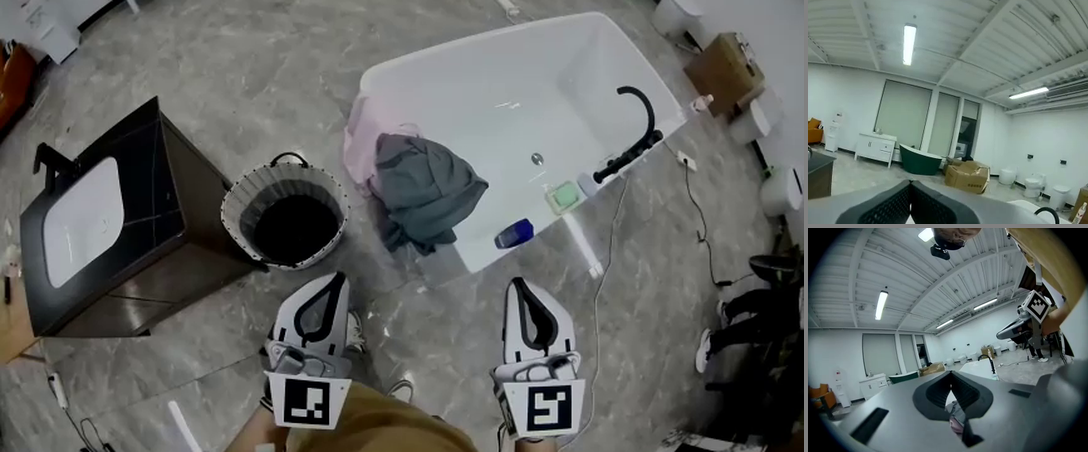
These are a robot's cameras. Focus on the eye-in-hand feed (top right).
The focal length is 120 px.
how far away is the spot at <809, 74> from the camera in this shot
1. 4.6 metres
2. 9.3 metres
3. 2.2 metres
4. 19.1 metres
3. 2.2 metres
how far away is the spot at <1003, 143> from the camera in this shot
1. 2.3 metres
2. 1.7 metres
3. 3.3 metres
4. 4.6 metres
4. 4.6 metres
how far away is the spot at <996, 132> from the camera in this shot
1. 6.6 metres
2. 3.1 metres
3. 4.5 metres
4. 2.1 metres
3. 4.5 metres
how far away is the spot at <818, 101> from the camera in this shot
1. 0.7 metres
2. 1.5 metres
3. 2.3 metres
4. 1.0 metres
3. 2.3 metres
